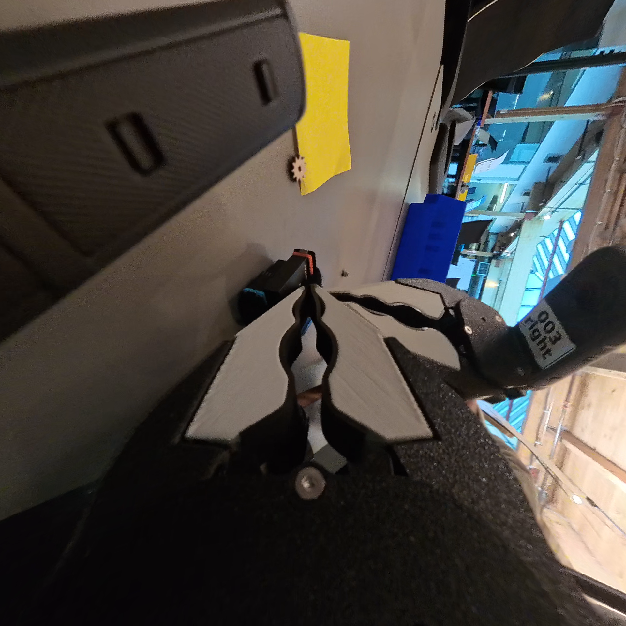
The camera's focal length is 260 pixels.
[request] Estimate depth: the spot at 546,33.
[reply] 77.6 centimetres from the camera.
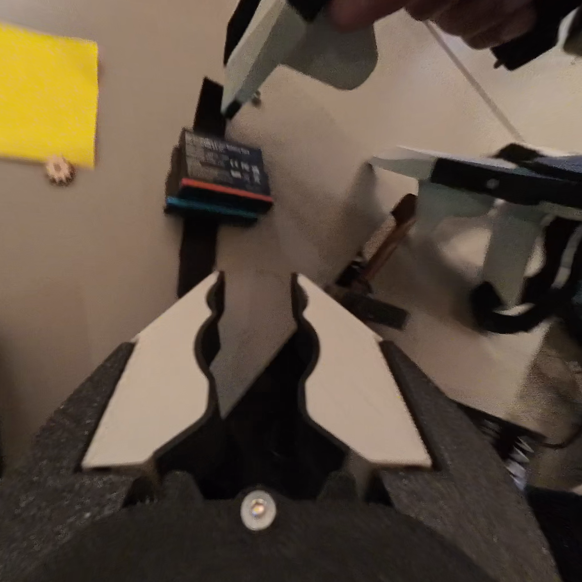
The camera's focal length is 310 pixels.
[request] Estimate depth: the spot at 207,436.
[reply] 6.7 centimetres from the camera.
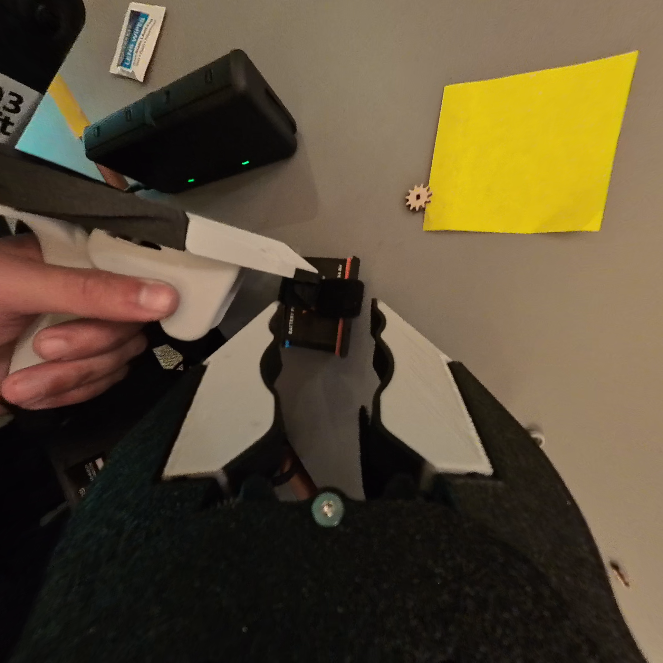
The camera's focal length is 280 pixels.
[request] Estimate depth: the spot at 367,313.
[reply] 17.4 centimetres from the camera.
